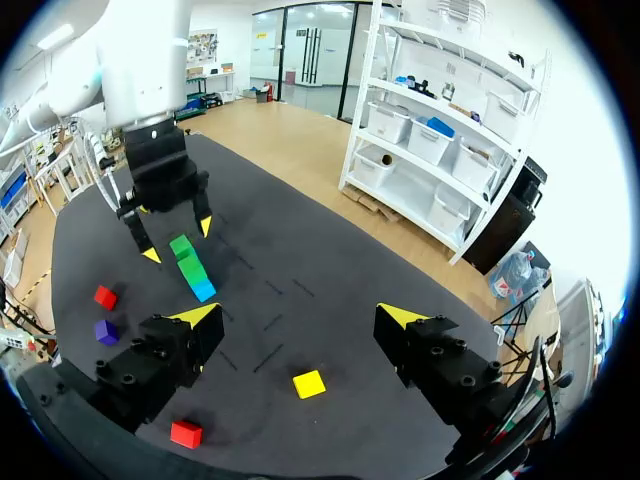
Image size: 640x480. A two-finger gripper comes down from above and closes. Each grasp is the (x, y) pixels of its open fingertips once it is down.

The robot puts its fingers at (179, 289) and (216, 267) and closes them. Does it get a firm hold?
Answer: Yes

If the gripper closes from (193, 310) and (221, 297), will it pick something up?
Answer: No

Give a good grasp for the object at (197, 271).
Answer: [[184, 287], [212, 271]]

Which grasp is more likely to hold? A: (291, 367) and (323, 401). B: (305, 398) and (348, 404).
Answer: A

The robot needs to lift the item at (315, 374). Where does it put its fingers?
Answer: [[287, 391], [326, 378]]

